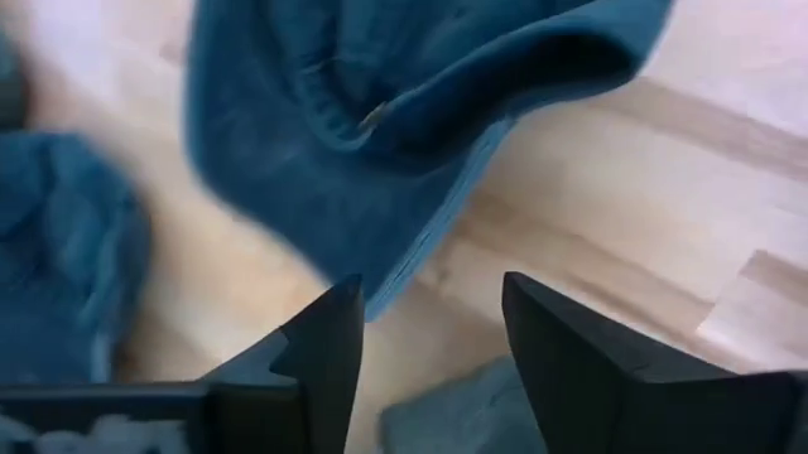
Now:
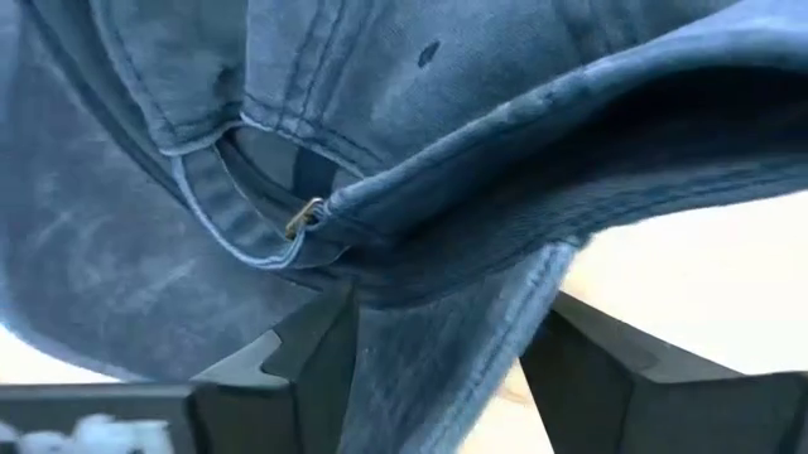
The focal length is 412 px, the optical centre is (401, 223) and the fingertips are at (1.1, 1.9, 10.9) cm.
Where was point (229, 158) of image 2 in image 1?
[324, 81]
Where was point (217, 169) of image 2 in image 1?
[321, 85]
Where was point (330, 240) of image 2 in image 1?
[386, 132]
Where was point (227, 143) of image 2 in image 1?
[324, 71]
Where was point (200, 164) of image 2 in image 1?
[312, 81]
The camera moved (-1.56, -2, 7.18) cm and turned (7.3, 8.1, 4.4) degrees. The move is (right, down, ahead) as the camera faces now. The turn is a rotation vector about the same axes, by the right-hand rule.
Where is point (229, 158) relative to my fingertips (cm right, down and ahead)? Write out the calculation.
Same point in image 1: (324, 81)
Lens distortion: small
Corrected for the turn = (324, 81) rotated by (-7.3, -8.1, -4.4) degrees = (257, 142)
Shift in x = 257 - 229 = 28 px
Pixels from centre = 257 - 401 = -144 px
Depth = (focal length × move right - pixels from centre × move ahead) / shift = (412 × (-1.56) - (-144) × 7.18) / 28 = (-642.72 - (-1033.92)) / 28 = 391.2 / 28 = 14.0 cm
Right of the camera = (x - centre x) × depth / focal length = (229 - 401) × 14.0 / 412 = -5.8 cm
Down from the camera = (y - centre y) × depth / focal length = (158 - 223) × 14.0 / 412 = -2.2 cm
From the fingertips = (right, down, depth) - fingertips = (-5.8, -2.2, 14.0) - (1.1, 1.9, 10.9) = (-6.9, -4.1, 3.1) cm
Would closing now pinch that exact spot? no
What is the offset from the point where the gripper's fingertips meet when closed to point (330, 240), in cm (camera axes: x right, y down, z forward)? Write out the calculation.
Same point in image 1: (386, 132)
Lens distortion: small
Corrected for the turn = (386, 132) rotated by (-7.3, -8.1, -4.4) degrees = (323, 188)
Shift in y = 188 - 240 = -52 px
Pixels from centre = 188 - 223 = -35 px
Depth = (focal length × move down - pixels from centre × move ahead) / shift = (412 × (-2) - (-35) × 7.18) / (-52) = (-824 - (-251.3)) / (-52) = -572.7 / (-52) = 11.0 cm
Right of the camera = (x - centre x) × depth / focal length = (330 - 401) × 11.0 / 412 = -1.9 cm
Down from the camera = (y - centre y) × depth / focal length = (240 - 223) × 11.0 / 412 = 0.5 cm
From the fingertips = (right, down, depth) - fingertips = (-1.9, 0.5, 11.0) - (1.1, 1.9, 10.9) = (-3.0, -1.4, 0.1) cm
Would closing now pinch that exact spot? maybe
